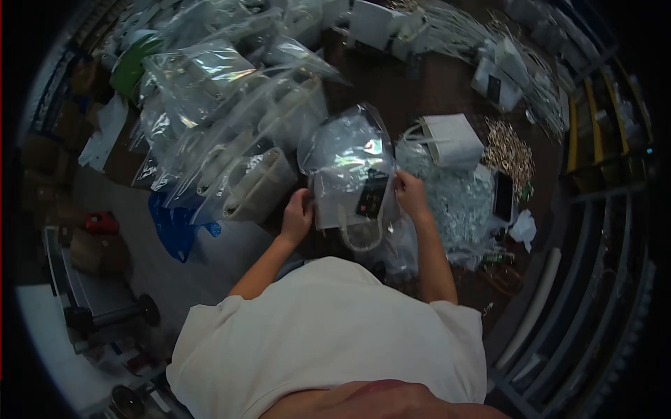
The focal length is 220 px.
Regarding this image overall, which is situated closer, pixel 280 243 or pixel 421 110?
pixel 280 243

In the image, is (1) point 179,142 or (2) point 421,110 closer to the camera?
(1) point 179,142

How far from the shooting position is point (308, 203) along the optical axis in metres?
0.512

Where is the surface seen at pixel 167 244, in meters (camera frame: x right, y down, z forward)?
(-1.145, 0.235, 1.125)

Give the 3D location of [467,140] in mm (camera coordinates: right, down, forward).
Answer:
(336, -178, 449)

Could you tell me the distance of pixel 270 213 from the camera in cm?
59.9

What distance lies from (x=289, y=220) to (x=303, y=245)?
0.184 meters

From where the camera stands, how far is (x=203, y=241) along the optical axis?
130.9cm

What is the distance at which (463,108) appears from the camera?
0.607m

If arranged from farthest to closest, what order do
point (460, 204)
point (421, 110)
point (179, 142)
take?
1. point (421, 110)
2. point (460, 204)
3. point (179, 142)

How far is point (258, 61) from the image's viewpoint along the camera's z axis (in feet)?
1.546

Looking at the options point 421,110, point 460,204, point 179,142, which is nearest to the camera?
point 179,142

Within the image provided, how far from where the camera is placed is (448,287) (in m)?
0.363

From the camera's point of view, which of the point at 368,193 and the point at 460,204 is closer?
the point at 368,193

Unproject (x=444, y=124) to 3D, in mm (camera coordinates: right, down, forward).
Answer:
(309, -244, 515)

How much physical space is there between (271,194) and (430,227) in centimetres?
39.3

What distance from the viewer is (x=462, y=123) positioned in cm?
49.3

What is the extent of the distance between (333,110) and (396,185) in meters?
0.321

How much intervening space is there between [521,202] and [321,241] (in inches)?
28.58

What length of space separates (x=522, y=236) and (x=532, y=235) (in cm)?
8.1

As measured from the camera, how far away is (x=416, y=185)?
45.1 centimetres

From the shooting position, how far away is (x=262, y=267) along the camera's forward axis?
0.424m

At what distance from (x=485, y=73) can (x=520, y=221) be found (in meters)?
0.534
